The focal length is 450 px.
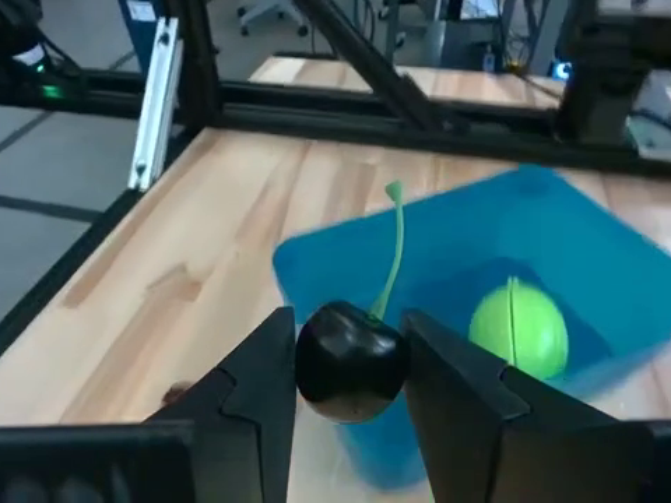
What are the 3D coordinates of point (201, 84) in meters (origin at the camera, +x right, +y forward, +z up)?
(-0.127, 0.423, 0.158)

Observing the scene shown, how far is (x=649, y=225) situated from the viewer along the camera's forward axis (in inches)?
13.53

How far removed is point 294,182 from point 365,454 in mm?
249

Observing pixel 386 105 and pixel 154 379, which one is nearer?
pixel 154 379

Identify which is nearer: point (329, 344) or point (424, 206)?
point (329, 344)

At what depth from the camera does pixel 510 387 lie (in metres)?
0.069

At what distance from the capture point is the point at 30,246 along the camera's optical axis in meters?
1.524

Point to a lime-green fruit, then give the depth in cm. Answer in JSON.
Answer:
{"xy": [517, 331], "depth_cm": 22.6}

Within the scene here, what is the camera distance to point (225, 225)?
0.350m

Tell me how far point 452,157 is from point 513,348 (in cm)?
23.1

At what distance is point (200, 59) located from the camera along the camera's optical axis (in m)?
0.407

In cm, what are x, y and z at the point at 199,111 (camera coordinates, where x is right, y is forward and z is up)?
(-13.6, 44.4, 14.0)

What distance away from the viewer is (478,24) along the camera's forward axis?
2.258 metres

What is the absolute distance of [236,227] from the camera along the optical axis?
0.348 metres

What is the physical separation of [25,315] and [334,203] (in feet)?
0.762

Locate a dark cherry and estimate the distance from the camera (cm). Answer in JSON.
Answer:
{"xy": [348, 365], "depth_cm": 9.2}

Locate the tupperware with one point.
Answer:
[496, 280]

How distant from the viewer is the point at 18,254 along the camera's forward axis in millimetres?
1493

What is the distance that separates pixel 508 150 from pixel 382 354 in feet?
1.158

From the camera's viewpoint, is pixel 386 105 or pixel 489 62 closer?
pixel 386 105
